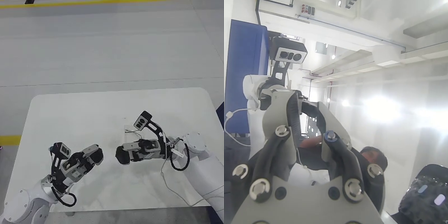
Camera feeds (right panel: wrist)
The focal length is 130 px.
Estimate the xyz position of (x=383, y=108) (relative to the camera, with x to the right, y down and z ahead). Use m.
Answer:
(1.935, -0.170, 5.613)

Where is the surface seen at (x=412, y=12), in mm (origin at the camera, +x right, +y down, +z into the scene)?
(2453, -3150, 4129)

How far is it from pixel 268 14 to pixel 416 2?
446.6 centimetres

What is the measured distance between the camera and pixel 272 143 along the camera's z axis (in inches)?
2.99

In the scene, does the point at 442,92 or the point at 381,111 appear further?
the point at 381,111

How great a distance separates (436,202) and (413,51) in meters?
5.42

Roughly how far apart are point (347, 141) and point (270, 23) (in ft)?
16.94

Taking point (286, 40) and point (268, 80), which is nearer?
point (286, 40)

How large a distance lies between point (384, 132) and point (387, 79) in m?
2.17

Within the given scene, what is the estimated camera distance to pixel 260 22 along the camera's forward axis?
3543mm

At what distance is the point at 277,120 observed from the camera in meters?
0.10

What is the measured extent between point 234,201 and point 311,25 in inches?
190.31

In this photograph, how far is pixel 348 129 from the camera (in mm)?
6742

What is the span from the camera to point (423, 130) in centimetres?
471.7

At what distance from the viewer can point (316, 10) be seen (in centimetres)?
381.2

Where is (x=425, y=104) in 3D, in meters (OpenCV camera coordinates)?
(2.949, -0.258, 4.674)

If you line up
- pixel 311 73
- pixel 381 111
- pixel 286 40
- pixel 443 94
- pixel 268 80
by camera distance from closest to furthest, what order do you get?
1. pixel 286 40
2. pixel 268 80
3. pixel 443 94
4. pixel 381 111
5. pixel 311 73

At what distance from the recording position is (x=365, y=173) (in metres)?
0.08

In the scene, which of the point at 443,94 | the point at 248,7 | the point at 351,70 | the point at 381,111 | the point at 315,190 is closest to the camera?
the point at 315,190

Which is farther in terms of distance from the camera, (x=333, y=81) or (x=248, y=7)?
(x=333, y=81)

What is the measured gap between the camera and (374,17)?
4.78 metres

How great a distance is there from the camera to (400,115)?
514.5 cm

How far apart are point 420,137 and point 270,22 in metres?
6.32
